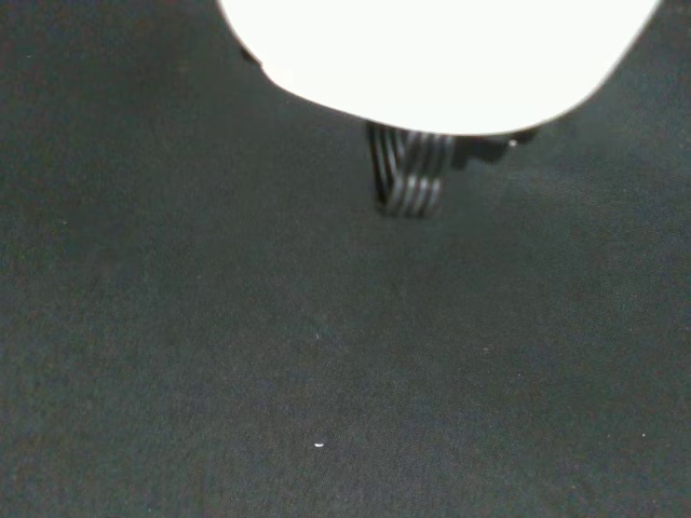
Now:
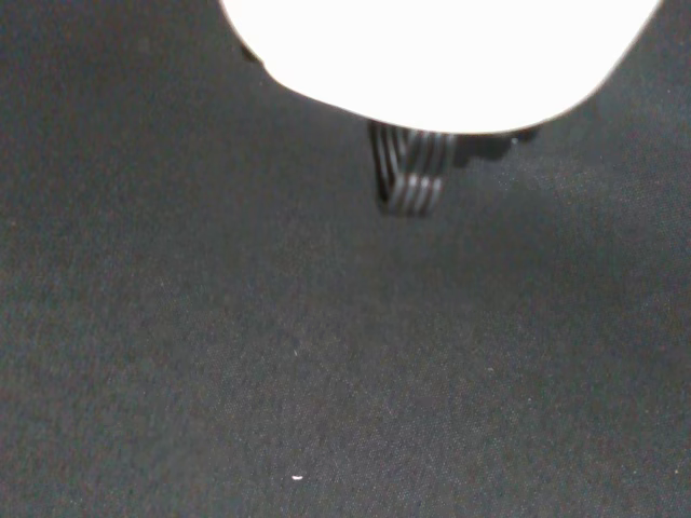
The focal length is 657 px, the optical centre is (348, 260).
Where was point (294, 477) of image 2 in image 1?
[316, 444]
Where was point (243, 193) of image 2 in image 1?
[271, 197]
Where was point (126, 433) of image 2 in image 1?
[166, 408]
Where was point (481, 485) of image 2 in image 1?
[478, 448]
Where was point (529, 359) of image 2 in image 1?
[519, 340]
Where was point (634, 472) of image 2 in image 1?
[607, 435]
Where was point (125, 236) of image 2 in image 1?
[166, 234]
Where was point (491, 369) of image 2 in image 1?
[487, 349]
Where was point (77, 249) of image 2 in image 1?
[122, 245]
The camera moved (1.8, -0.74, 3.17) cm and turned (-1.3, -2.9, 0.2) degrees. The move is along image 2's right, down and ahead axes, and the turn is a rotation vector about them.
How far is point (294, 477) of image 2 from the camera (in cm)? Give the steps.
Match in image 1: (316, 444)
Lens distortion: small
Without the rotation = (316, 444) rotated by (1.3, 2.9, -0.2) degrees = (350, 428)
Parallax in x = 350 − 294 = 56 px
Pixels from centre = 350 − 348 = 2 px
Depth = (focal length × move right − pixels from centre × move ahead) ÷ parallax = (657 × 1.8 − 2 × 3.17) ÷ 56 = (1182.6 − 6.34) ÷ 56 = 1176.26 ÷ 56 = 21.0 cm
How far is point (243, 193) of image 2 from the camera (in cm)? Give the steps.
Match in image 1: (271, 197)
Lens distortion: small
Without the rotation = (271, 197) rotated by (1.3, 2.9, -0.2) degrees = (304, 182)
Parallax in x = 304 − 243 = 61 px
Pixels from centre = 304 − 348 = -44 px
Depth = (focal length × move right − pixels from centre × move ahead) ÷ parallax = (657 × 1.8 − (-44) × 3.17) ÷ 61 = (1182.6 − (-139.48)) ÷ 61 = 1322.08 ÷ 61 = 21.7 cm
